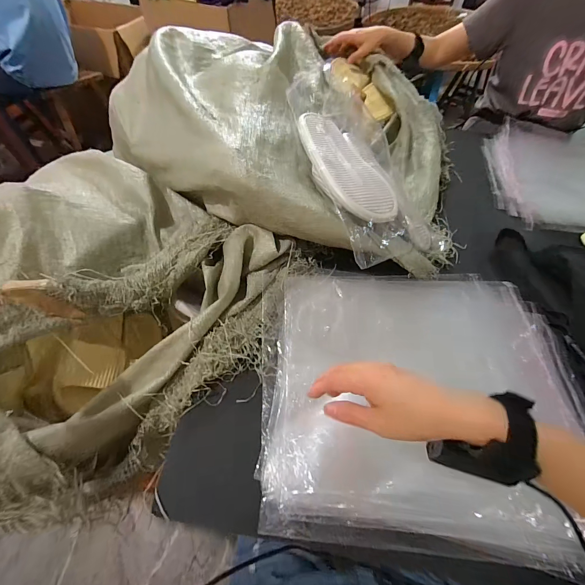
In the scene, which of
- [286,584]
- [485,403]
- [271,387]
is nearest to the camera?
[485,403]

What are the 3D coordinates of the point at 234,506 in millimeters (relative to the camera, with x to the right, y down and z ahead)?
(-73, 272, 386)

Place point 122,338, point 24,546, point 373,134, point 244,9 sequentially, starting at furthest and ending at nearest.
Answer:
point 244,9 → point 24,546 → point 373,134 → point 122,338

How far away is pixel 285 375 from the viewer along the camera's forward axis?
1.397 feet

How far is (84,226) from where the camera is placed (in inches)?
21.32

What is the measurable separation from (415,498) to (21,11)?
203.4 centimetres

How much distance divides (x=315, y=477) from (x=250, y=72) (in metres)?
0.725

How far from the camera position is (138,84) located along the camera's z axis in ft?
2.423

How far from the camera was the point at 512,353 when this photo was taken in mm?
459

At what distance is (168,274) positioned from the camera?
21.75 inches

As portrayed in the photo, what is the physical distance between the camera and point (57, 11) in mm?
1366

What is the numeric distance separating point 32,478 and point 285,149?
62.3cm

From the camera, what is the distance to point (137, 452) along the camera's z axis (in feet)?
1.440

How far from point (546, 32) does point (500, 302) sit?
0.931 meters

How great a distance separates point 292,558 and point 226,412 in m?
0.282

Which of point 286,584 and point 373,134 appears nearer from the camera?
point 286,584

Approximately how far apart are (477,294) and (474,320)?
0.049m

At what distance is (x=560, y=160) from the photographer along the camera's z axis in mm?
748

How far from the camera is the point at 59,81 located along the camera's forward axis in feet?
4.992

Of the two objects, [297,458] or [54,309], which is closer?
[297,458]

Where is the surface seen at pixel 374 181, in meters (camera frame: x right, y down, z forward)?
(0.143, -0.193, 0.527)

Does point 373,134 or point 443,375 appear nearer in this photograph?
point 443,375

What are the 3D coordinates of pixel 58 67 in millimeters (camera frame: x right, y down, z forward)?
(-1134, -1090, 1469)
